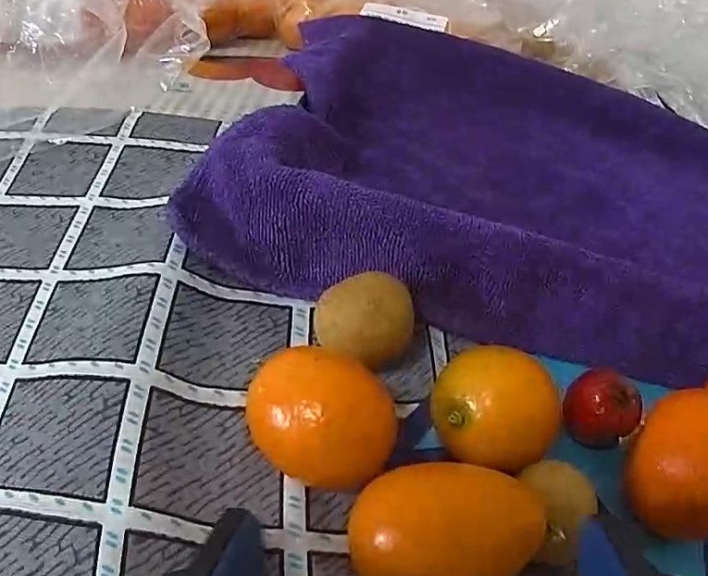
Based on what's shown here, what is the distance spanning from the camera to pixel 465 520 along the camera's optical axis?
10.1 cm

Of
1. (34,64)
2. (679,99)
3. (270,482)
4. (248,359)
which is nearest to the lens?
(270,482)

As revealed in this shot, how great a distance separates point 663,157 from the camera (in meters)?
0.312

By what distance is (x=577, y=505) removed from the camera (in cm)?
11.6

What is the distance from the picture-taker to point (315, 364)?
0.411 feet

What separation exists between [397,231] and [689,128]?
0.861 ft

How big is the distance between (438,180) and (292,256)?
0.094 m

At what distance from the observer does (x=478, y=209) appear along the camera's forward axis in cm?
22.2

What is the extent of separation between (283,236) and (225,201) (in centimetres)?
2.4

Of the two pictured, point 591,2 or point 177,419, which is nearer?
point 177,419

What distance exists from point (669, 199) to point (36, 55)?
34.3cm

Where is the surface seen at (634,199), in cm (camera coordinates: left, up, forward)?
(-14.3, 5.0, 26.8)

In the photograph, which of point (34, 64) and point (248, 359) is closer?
point (248, 359)

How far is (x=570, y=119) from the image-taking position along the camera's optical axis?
1.022ft

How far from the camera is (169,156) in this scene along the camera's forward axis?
0.717 feet

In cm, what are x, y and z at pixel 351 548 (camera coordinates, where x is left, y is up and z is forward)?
(0.1, -5.2, 10.6)

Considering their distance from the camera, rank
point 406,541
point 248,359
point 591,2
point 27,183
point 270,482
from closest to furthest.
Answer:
1. point 406,541
2. point 270,482
3. point 248,359
4. point 27,183
5. point 591,2

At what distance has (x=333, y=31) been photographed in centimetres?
28.7

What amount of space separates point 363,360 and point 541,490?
0.057m

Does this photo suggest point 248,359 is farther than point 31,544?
Yes

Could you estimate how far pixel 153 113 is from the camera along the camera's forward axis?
0.237 meters

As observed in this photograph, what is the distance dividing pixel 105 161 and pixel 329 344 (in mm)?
131

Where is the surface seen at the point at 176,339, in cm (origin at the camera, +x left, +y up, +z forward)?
(5.0, -1.3, 15.3)
